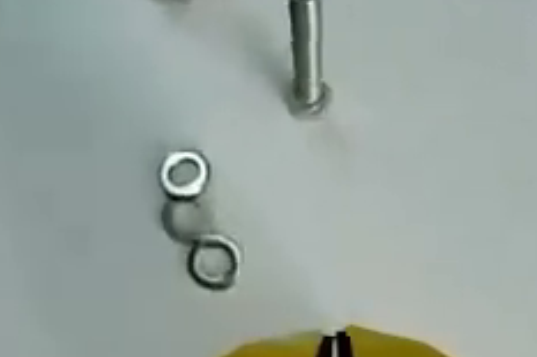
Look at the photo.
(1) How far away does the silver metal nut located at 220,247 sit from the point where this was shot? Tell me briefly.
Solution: Somewhere near 15.8 cm.
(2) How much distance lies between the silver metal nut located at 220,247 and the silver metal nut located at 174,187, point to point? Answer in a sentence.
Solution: I get 2.7 cm.
